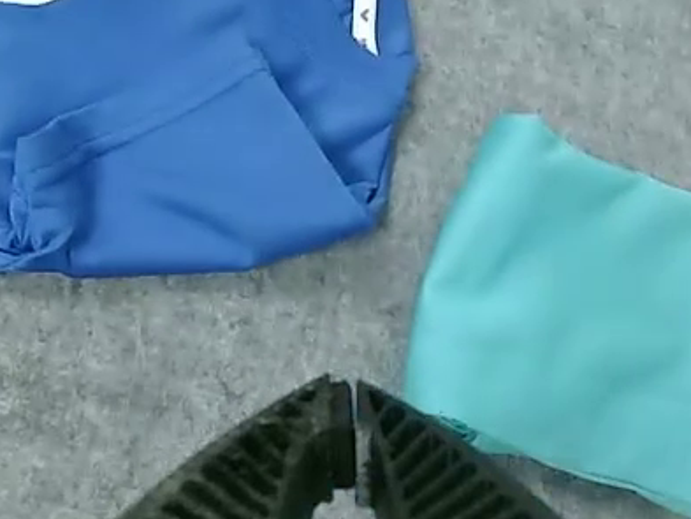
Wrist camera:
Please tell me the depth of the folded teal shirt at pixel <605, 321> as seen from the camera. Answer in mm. 351 millimeters
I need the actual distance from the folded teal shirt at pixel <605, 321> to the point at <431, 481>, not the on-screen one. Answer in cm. 26.3 centimeters
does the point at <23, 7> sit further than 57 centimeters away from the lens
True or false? False
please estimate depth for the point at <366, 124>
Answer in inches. 13.5 inches
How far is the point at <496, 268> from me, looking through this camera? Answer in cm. 34.3 centimeters
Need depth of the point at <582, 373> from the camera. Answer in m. 0.341 meters
